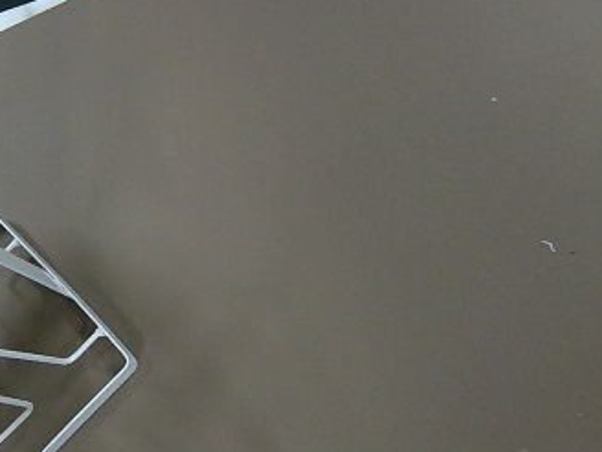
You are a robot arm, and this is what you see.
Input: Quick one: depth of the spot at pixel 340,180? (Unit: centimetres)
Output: approximately 48.4 cm
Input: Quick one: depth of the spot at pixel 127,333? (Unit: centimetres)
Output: approximately 47.6 cm
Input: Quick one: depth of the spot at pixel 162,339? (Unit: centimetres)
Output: approximately 47.2 cm
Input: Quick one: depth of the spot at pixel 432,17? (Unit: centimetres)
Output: approximately 50.3 cm
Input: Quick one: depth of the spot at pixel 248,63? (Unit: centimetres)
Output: approximately 51.0 cm
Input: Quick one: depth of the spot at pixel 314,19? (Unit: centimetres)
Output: approximately 51.2 cm
